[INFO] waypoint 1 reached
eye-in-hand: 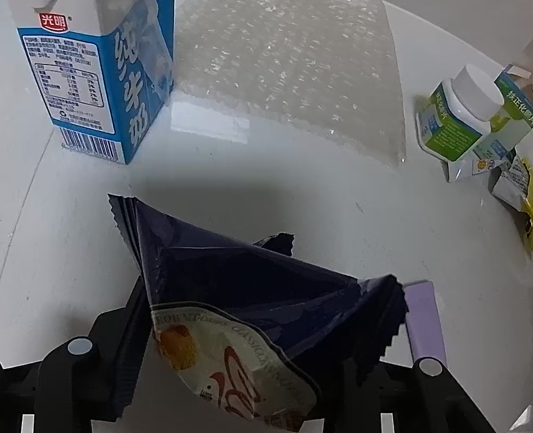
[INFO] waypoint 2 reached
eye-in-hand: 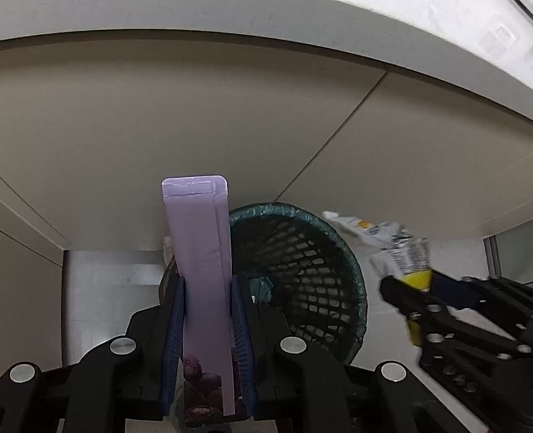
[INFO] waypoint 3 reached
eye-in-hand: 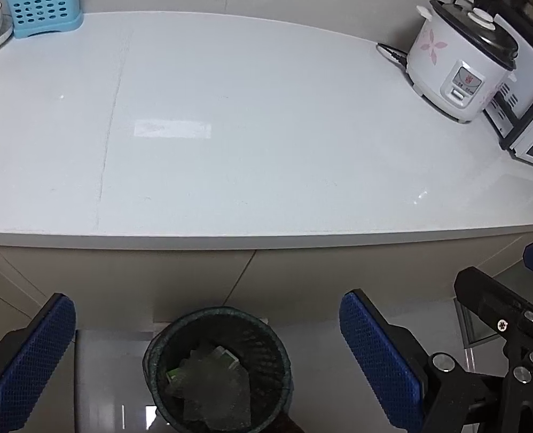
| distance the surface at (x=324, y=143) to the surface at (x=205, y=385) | 0.583 metres |
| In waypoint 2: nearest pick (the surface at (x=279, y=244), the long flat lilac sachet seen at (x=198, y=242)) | the long flat lilac sachet seen at (x=198, y=242) |
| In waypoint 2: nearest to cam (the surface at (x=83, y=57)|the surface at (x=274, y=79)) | the surface at (x=83, y=57) |
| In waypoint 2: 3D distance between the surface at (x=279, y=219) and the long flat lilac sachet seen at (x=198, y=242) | 0.350 metres |
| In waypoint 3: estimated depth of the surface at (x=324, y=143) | 0.496 metres |
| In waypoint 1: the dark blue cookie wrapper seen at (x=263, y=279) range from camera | 0.074 metres |
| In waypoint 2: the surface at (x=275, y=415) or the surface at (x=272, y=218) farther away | the surface at (x=272, y=218) |
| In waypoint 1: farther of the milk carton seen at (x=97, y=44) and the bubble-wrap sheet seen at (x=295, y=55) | the bubble-wrap sheet |
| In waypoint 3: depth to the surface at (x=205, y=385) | 0.685 metres |
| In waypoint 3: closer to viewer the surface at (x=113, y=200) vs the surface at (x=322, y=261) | the surface at (x=113, y=200) |
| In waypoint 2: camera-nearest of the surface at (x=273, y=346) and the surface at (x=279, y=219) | the surface at (x=273, y=346) |
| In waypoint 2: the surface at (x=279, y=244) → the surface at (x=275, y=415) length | 0.477 metres |
